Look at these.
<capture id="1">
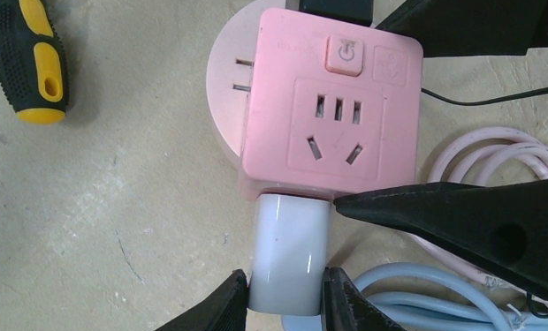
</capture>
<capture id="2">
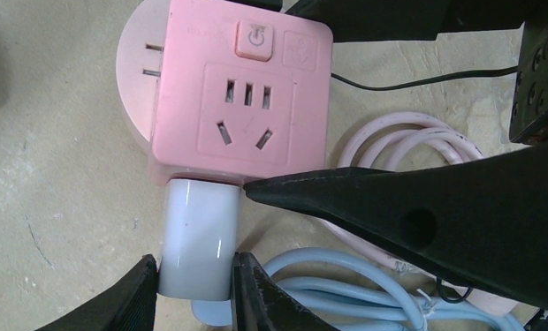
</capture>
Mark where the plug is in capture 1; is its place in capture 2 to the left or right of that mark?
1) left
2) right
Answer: 1)
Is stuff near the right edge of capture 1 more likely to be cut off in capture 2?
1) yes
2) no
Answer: 2)
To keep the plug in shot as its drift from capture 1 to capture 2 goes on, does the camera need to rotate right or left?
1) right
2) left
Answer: 2)
